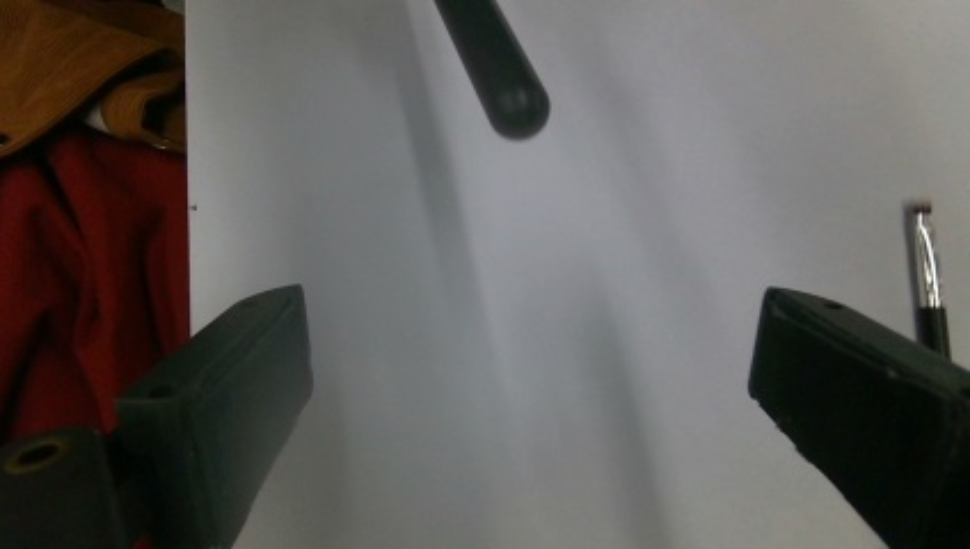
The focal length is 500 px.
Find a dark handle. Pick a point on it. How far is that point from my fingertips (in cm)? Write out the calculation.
Where the fingertips would meet: pixel (523, 302), depth ≈ 11.2 cm
Dark handle: pixel (511, 90), depth ≈ 8.9 cm
Forward = object depth − fingertip depth = 8.9 − 11.2 = -2.3 cm
Right of the fingertips ≈ -0.4 cm
Down from the fingertips ≈ -3.9 cm
Total distance = √(forward² + right² + down²) = √((-2.3)² + (-0.4)² + (-3.9)²) = 4.5 cm
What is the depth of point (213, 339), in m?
0.07
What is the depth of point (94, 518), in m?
0.05
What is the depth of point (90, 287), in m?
0.21
